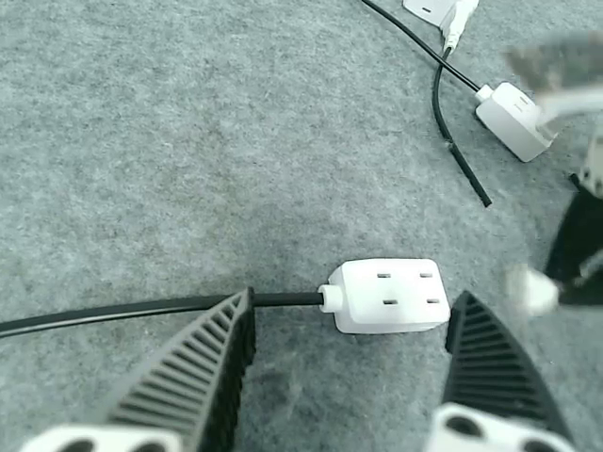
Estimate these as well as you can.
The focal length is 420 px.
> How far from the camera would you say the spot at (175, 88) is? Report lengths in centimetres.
~22.0 centimetres.
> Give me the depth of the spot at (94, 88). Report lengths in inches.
~8.1 inches.
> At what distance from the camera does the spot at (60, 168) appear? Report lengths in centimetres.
~18.1 centimetres.
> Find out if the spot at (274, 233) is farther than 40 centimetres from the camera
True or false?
False.
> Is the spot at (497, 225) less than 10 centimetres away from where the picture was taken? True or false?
False.
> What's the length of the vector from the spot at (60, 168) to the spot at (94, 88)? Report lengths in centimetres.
~4.9 centimetres.
